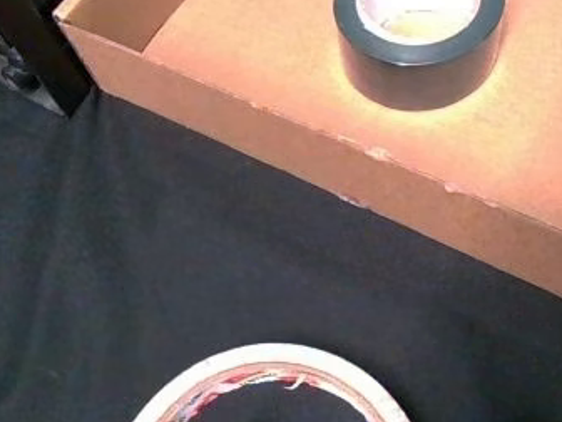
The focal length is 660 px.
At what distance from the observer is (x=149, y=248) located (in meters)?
0.24

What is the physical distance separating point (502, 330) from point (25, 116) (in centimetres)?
20.3

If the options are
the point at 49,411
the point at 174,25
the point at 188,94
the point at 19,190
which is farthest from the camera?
the point at 174,25

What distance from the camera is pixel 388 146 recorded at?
0.777 ft

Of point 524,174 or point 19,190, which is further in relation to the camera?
point 19,190

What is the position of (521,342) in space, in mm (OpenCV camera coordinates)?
(73, 40, 193)

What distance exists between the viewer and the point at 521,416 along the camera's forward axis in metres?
0.18

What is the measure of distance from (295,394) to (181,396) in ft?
0.11

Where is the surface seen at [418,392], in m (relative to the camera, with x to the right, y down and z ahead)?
(0.042, 0.055, 0.192)

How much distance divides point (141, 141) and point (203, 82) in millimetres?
51

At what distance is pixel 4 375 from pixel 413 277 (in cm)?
13.9

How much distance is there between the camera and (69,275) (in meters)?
0.24

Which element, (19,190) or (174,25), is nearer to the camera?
(19,190)

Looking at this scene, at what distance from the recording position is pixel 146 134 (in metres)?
0.26

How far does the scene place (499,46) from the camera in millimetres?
238

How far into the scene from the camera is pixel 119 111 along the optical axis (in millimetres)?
270

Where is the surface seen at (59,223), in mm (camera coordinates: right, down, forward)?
(-80, 5, 249)

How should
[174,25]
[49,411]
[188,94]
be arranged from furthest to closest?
[174,25], [188,94], [49,411]

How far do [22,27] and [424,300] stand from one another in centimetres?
16.1

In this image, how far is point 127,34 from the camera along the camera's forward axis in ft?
0.89

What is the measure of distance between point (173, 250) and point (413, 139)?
0.09 m

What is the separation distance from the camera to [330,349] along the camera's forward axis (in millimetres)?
204

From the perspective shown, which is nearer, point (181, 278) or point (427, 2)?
point (181, 278)
